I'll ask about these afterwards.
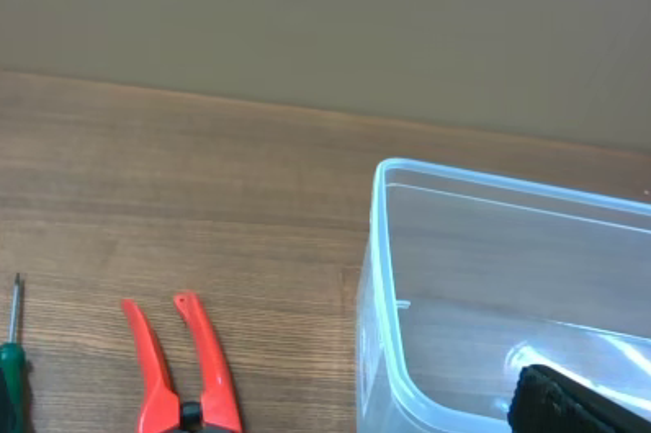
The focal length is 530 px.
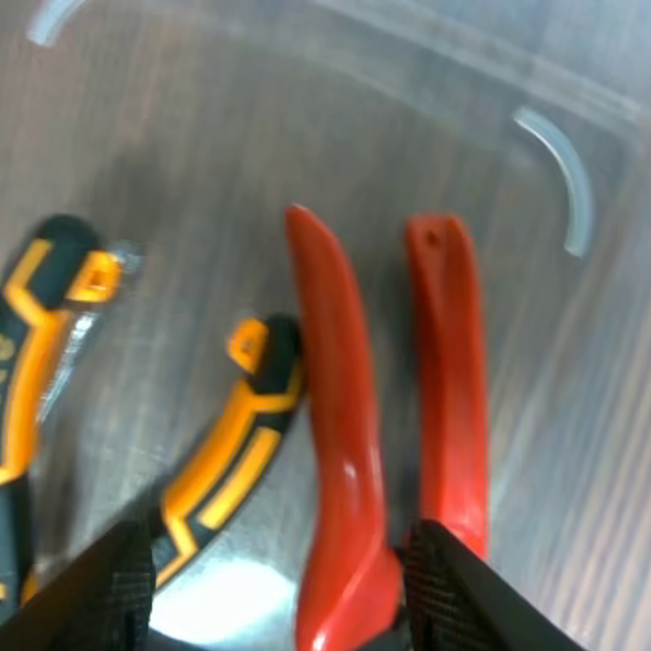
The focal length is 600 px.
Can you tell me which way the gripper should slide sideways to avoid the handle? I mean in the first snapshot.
Right.

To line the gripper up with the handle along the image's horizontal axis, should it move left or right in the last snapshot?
Left.

